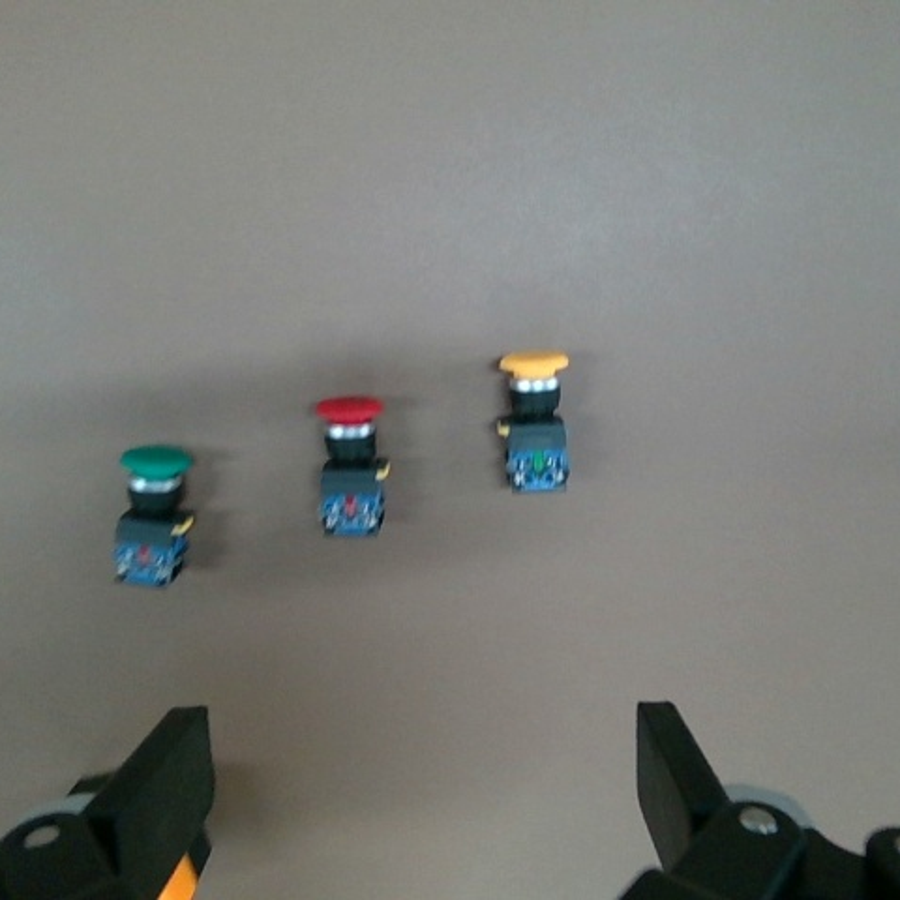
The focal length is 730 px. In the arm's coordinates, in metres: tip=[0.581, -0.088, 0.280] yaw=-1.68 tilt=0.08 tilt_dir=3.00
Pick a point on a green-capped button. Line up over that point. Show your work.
Green-capped button: pixel (156, 460)
Going straight down, the gripper lands at: (450, 458)
Error right in the picture ≈ -0.169 m
Error up in the picture ≈ 0.006 m
Picture right, in the arm's axes = (cos(yaw), sin(yaw)) = (cos(-1.68), sin(-1.68)) = (-0.109, -0.994)
Picture up, in the arm's axes = (-sin(yaw), cos(yaw)) = (0.994, -0.109)
Move = error right × picture right + error up × picture up = -0.169 × (-0.109, -0.994) + 0.006 × (0.994, -0.109) = (0.024, 0.167) m
Target = tip + move = (0.581, -0.088) + (0.024, 0.167) = (0.605, 0.079) m
Length of the move = √(0.024² + 0.167²) = 0.169 m
Lined up before the move (within 0.02 m)? 0.169 ≥ 0.02, so no
